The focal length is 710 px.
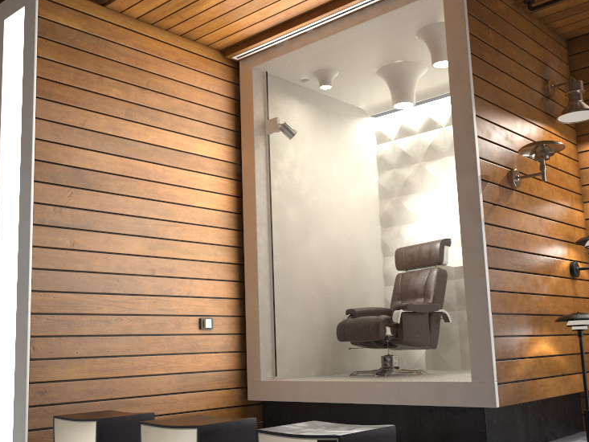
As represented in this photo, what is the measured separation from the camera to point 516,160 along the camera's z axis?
471 cm

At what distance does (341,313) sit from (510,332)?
202 cm

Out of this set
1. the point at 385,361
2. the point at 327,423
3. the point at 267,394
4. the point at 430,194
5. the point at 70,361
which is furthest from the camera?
the point at 430,194

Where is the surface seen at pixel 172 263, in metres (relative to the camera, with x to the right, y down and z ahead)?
(-0.87, 0.30, 5.03)

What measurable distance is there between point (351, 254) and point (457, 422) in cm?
222

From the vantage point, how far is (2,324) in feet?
14.4

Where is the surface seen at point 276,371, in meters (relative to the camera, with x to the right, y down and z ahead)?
(-0.13, 1.14, 5.38)

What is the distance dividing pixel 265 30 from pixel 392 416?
9.68 feet

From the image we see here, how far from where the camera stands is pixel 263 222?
5.53 metres

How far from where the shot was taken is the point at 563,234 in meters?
5.15

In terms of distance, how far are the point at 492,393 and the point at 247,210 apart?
238 cm

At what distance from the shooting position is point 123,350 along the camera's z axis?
4.63m

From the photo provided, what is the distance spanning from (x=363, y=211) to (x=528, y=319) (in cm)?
233

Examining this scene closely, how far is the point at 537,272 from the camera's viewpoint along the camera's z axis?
15.5ft

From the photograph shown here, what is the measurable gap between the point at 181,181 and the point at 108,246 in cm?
82

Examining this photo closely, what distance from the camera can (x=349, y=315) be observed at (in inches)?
229

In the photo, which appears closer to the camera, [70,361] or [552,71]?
[70,361]

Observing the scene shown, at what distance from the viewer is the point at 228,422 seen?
122 inches

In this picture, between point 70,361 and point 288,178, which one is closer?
point 70,361

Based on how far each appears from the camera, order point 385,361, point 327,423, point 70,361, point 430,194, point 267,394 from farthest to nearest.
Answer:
point 430,194
point 385,361
point 267,394
point 70,361
point 327,423

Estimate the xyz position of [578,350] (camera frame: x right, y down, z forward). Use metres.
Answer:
(2.02, 0.92, 5.05)

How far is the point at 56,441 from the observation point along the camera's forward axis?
12.1 feet

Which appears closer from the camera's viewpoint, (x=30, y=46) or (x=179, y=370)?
(x=30, y=46)
